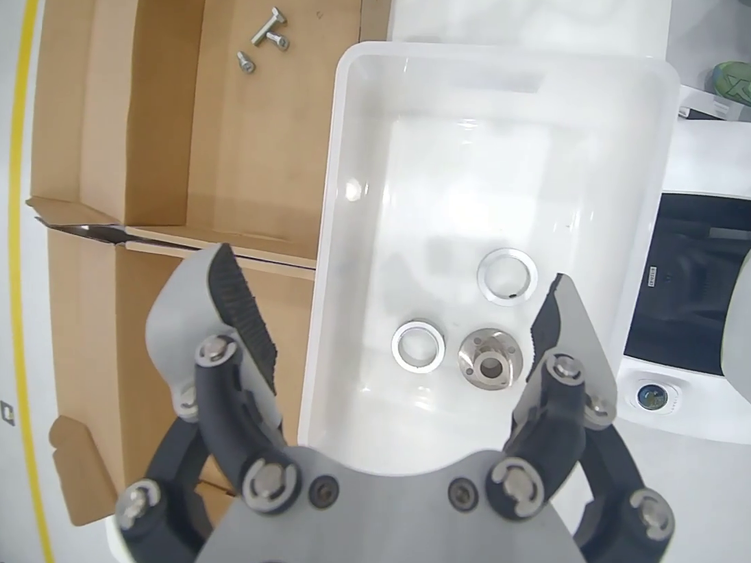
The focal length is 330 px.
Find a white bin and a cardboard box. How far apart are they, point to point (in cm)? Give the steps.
White bin: at (462, 153), depth ≈ 28.7 cm
Cardboard box: at (152, 135), depth ≈ 30.7 cm
Gap in the image plane ≈ 29.6 cm
Depth gap = 30.7 − 28.7 = 2.0 cm
Total distance = √(gap in the image plane² + depth gap²) = √(29.6² + 2.0²) = 29.7 cm
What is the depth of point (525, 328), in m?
0.291
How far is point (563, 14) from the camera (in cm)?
26.0
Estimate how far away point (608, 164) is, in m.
0.260
